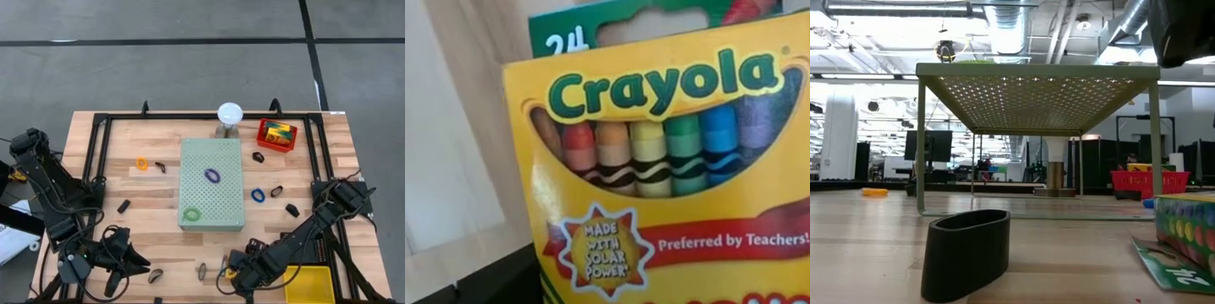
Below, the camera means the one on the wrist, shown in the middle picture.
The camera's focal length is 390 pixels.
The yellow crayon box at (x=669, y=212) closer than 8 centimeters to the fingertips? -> yes
